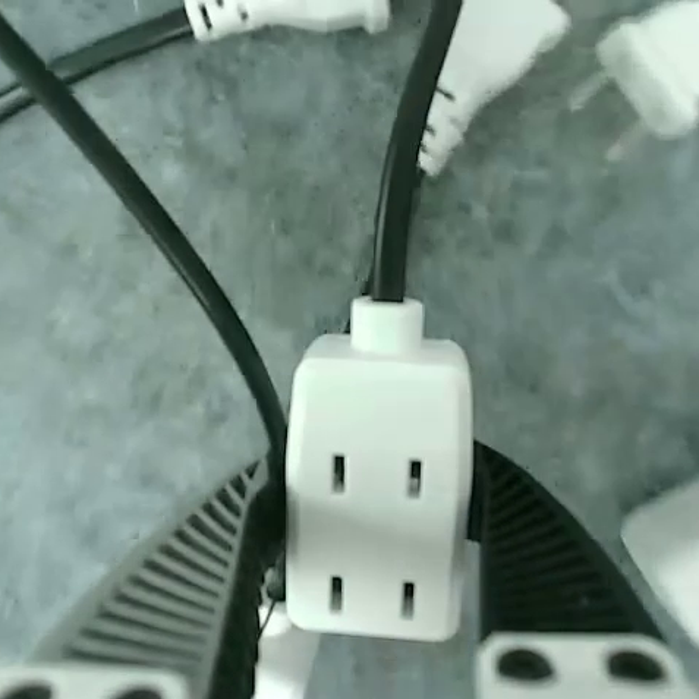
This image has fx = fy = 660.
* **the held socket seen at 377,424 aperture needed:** 3 cm.
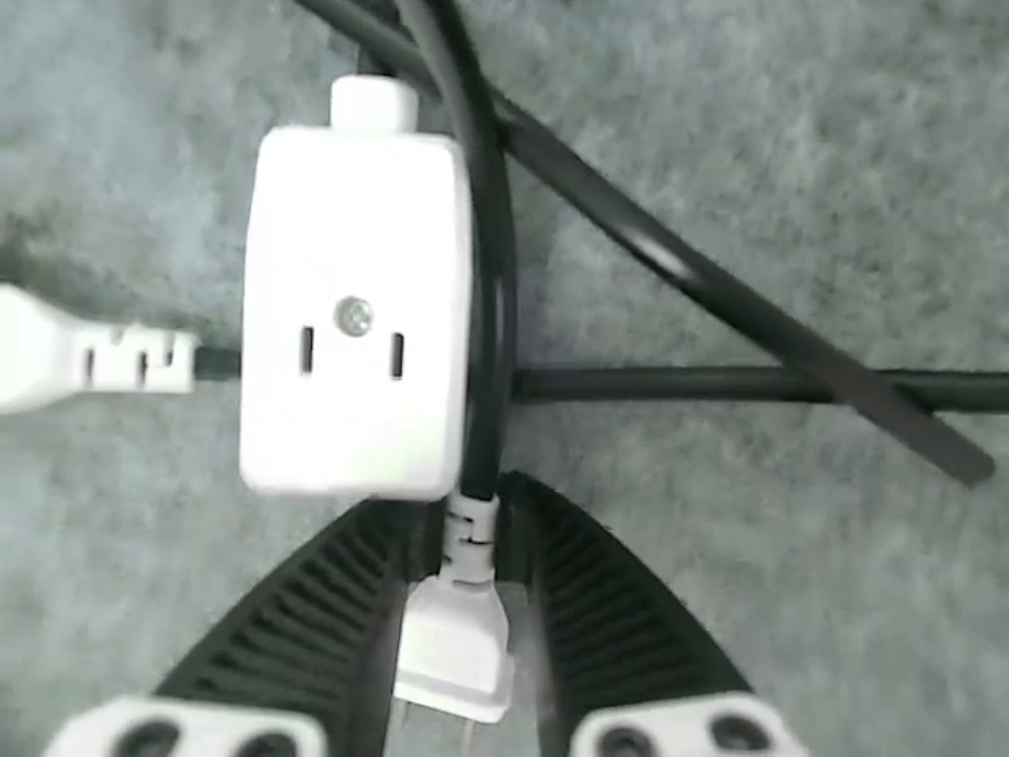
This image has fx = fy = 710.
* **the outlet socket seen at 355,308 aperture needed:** 3 cm.
